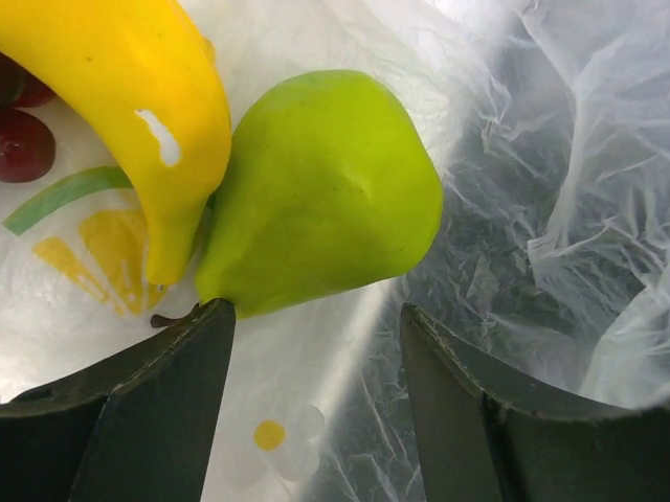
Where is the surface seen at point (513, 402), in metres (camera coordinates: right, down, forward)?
(0.027, 0.023, 0.068)

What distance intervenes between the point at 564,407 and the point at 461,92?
0.658 feet

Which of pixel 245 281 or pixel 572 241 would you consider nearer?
pixel 245 281

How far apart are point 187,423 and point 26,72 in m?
0.099

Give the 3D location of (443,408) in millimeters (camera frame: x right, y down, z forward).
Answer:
(22, 32, 91)

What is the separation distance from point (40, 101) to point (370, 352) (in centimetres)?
16.1

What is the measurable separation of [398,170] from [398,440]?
161 mm

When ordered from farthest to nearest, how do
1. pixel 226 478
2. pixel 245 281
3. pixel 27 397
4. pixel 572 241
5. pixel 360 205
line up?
pixel 572 241 > pixel 226 478 > pixel 245 281 > pixel 360 205 > pixel 27 397

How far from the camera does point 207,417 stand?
0.392ft

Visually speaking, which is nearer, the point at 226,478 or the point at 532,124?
the point at 226,478

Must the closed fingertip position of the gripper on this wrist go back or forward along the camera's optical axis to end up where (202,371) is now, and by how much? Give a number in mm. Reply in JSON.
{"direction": "back", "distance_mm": 35}

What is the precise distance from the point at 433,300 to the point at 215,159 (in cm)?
14.8

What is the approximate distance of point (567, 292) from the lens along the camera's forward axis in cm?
22.1

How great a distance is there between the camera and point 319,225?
11.8 cm

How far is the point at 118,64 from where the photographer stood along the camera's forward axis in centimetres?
9.4

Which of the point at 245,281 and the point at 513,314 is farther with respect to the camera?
the point at 513,314

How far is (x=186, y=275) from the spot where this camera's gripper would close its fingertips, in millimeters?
50

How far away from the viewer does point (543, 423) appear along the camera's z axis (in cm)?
4.8

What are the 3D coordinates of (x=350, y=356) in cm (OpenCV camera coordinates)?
(0.7, 4.9, 20.9)

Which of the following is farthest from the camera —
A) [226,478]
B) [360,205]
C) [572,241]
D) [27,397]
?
[572,241]

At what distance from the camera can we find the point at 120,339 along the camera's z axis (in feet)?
0.504

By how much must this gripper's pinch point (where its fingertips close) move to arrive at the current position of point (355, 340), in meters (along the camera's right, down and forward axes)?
(0.016, 0.023, 0.061)

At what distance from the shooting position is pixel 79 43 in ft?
0.297

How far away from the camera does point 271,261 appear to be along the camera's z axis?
0.426 feet

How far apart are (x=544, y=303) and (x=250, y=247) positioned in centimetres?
16.4

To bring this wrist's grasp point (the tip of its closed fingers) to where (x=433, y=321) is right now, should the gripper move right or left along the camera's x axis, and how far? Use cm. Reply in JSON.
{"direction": "right", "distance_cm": 3.2}

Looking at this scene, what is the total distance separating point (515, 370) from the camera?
0.088m
